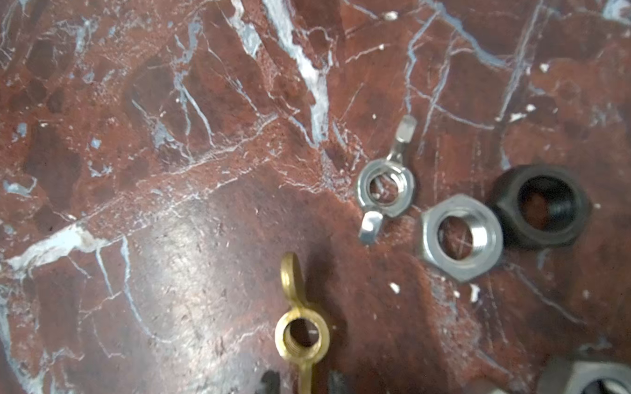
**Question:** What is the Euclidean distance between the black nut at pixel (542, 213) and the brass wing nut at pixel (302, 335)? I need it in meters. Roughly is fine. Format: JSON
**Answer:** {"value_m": 0.09}

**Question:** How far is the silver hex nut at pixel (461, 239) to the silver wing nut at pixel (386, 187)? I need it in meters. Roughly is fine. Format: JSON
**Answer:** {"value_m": 0.03}

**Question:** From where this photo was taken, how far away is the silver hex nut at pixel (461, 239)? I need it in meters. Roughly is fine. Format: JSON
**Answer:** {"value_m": 0.11}

